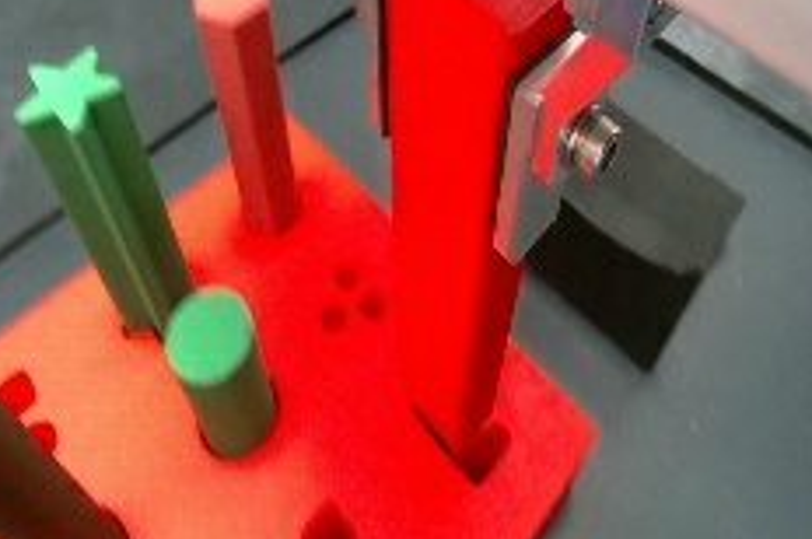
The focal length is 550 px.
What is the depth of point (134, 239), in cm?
22.9
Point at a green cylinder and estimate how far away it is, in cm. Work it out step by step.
Pixel: (215, 355)
Edges: (184, 384), (260, 359)
Size in pixels = sqrt((260 - 184)^2 + (384 - 359)^2) = 80 px
True size ≈ 2.9 cm
Depth = focal length * true size / size in pixels = 550 * 2.9 / 80 = 19.9 cm
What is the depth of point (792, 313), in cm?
34.9
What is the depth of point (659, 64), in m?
0.465
